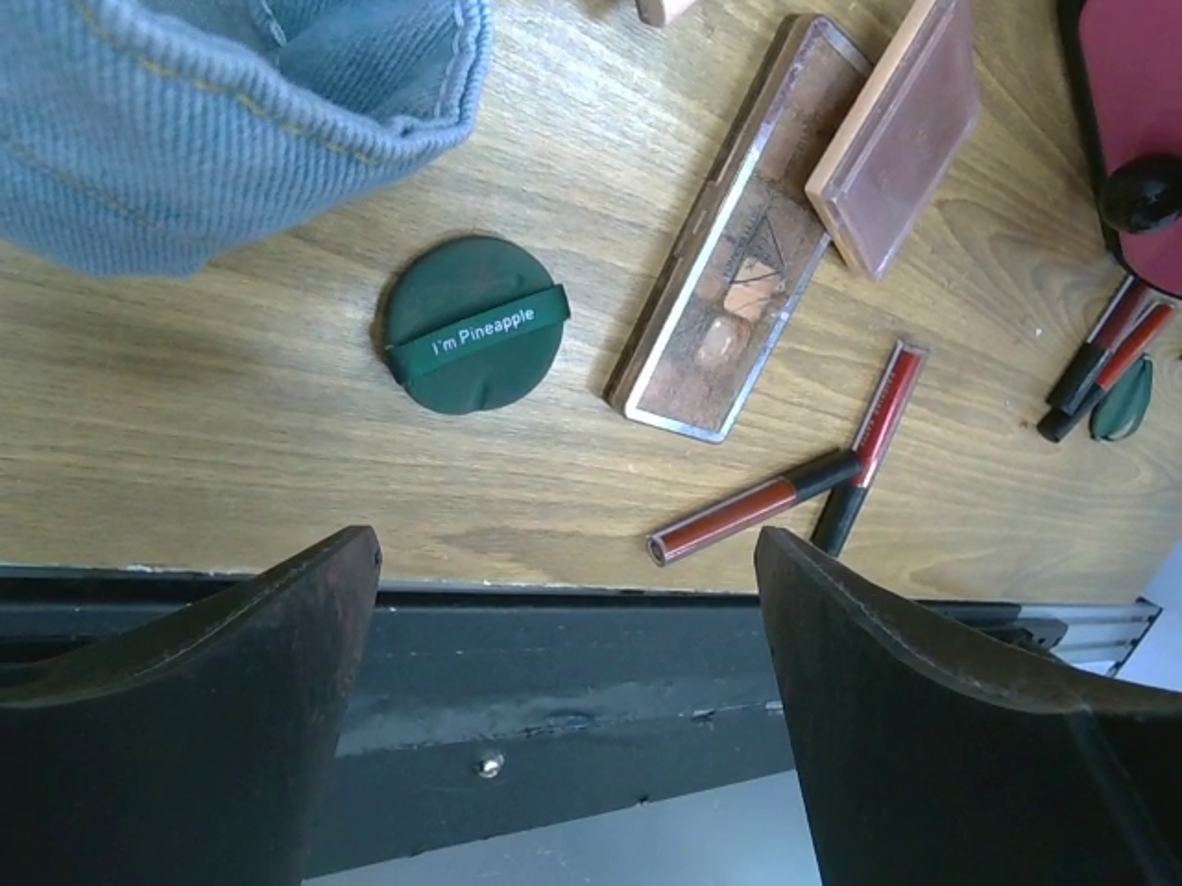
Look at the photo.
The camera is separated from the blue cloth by 2.7 inches.
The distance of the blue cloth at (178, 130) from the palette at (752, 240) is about 7.3 inches.
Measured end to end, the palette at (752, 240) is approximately 5.0 inches.
